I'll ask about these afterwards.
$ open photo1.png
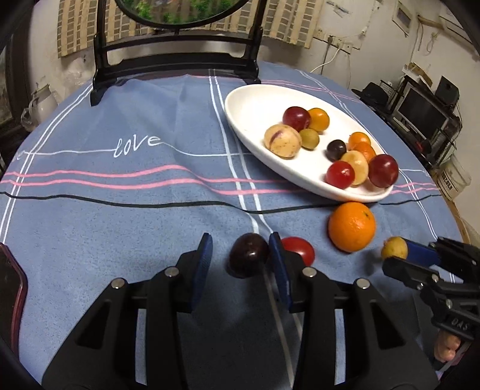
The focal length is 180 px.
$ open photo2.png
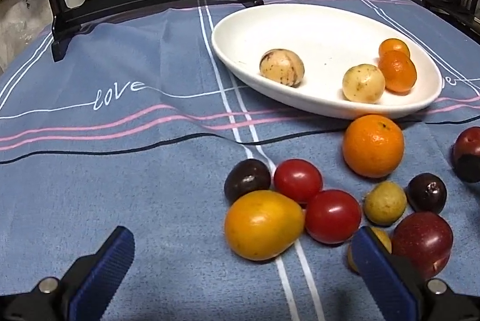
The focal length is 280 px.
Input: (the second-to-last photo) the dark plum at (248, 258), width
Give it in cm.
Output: 2.3 centimeters wide.
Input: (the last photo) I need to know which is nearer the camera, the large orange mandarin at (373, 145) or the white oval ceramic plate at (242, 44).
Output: Going with the large orange mandarin.
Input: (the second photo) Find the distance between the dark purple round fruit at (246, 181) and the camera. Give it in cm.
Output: Its depth is about 15.9 centimeters.
